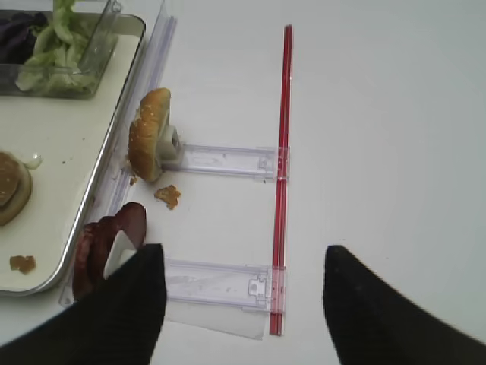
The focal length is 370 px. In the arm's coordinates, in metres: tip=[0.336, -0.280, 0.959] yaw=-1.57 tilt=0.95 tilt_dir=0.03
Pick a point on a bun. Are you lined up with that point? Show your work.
Bun: pixel (149, 123)
Spot straight below the gripper: (253, 356)
Gap right in the image: about -0.089 m
Gap up in the image: about 0.175 m
Image right, in the arm's axes = (cos(yaw), sin(yaw)) = (cos(-1.57), sin(-1.57)) = (0.001, -1.000)
Image up, in the arm's axes = (-sin(yaw), cos(yaw)) = (1.000, 0.001)
Move = gap right * image right + gap up * image up = -0.089 * (0.001, -1.000) + 0.175 * (1.000, 0.001) = (0.175, 0.089) m
New position = tip + move = (0.336, -0.280) + (0.175, 0.089) = (0.511, -0.191) m
Length of the move = sqrt(0.175^2 + 0.089^2) = 0.196 m
Lined up (within 0.02 m)? 0.196 >= 0.02, so no
